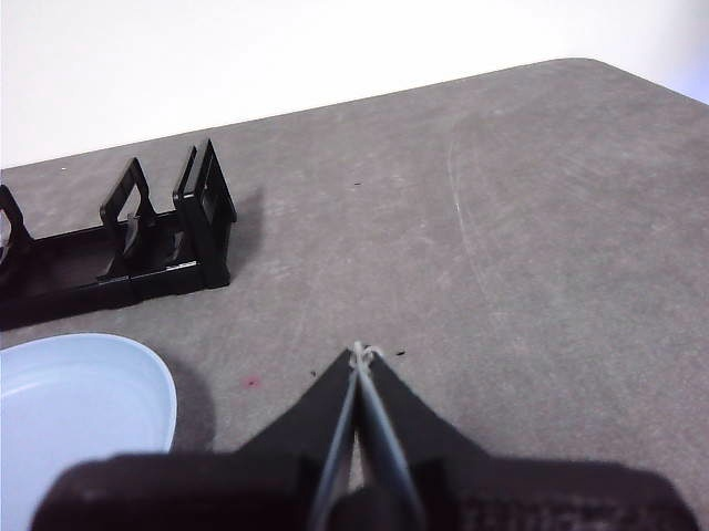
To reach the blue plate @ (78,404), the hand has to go left.
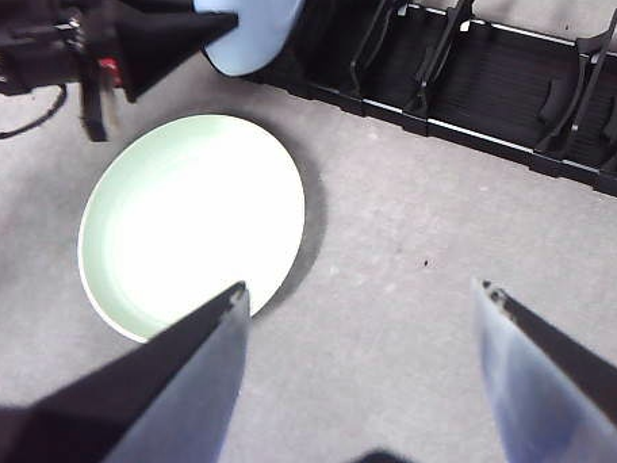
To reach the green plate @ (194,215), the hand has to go left.
